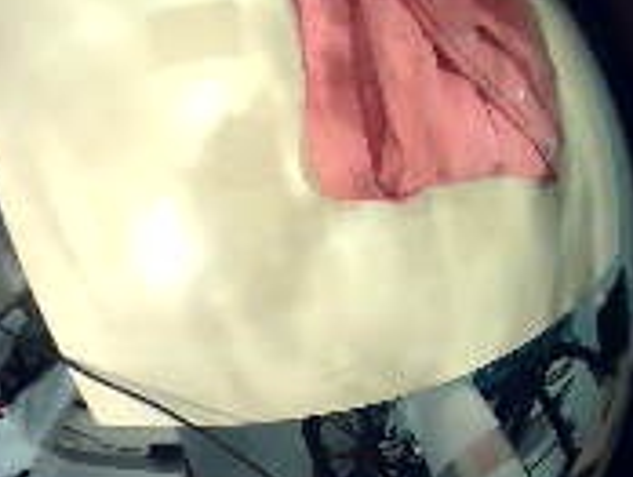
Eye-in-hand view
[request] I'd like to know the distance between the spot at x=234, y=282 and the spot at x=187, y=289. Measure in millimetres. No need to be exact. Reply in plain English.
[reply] The distance is about 39 mm.
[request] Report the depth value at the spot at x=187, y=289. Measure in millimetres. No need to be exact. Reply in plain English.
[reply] Roughly 198 mm.
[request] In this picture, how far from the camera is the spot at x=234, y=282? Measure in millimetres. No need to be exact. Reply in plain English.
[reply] It's about 208 mm away.
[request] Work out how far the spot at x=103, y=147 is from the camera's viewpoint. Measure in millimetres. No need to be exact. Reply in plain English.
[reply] I'd say 156 mm.
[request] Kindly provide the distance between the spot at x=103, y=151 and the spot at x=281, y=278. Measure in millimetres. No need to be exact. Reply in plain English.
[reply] It comes to 171 mm.
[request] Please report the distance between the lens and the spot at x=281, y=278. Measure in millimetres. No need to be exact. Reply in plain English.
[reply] I'd say 218 mm.
